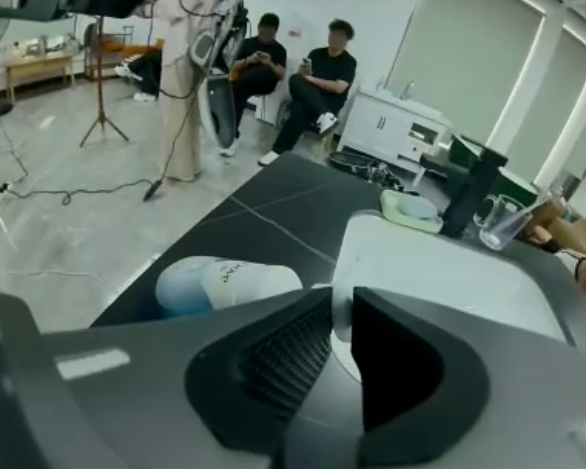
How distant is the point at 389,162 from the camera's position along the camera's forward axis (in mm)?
2159

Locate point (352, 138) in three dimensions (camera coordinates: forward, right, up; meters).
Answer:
(2.138, 0.576, 0.952)

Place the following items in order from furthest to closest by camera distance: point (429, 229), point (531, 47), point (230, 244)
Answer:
1. point (531, 47)
2. point (429, 229)
3. point (230, 244)

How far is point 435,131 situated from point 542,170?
1.840 metres

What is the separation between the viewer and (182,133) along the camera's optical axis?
134.4cm

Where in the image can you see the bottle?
(216, 283)

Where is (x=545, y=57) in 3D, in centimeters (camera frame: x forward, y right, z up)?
(108.7, 262.2, 171.7)

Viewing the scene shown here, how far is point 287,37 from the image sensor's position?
2116 mm

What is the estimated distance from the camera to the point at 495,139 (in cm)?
190.6

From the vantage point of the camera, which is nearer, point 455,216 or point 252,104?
point 455,216

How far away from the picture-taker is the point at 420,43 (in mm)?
1707

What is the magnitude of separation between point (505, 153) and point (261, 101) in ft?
9.733

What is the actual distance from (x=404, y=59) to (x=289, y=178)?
2.578m

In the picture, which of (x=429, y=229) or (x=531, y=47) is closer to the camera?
(x=429, y=229)

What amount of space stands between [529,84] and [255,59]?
115.91 inches

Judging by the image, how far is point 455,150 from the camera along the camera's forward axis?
1868 millimetres

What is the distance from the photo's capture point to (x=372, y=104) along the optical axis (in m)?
1.863

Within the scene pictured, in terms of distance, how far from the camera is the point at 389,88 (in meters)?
2.139
